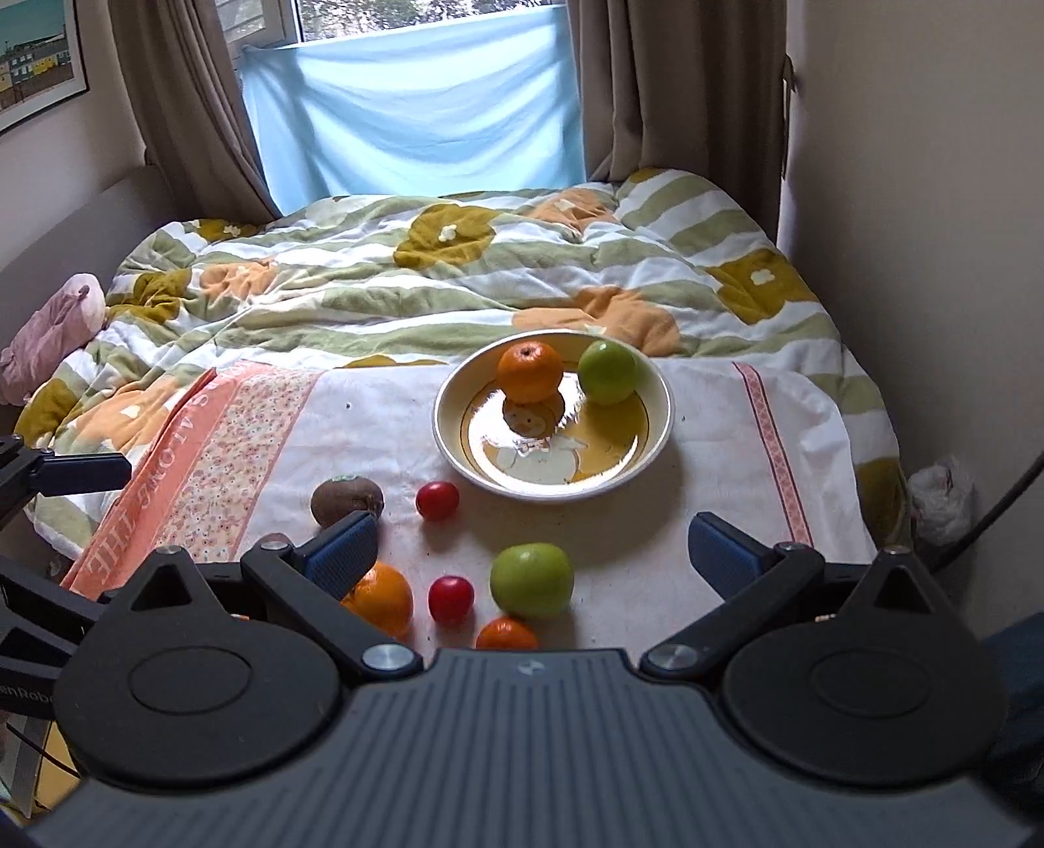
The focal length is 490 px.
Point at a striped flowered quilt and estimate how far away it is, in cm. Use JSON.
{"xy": [658, 263], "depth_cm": 90.0}
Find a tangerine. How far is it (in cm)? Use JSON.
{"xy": [506, 634], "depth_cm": 26.4}
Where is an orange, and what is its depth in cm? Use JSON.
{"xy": [530, 369], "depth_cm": 42.0}
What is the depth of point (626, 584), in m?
0.316
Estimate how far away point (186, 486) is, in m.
0.407
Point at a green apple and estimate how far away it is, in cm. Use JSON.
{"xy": [530, 578], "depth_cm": 27.9}
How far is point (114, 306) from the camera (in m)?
0.950
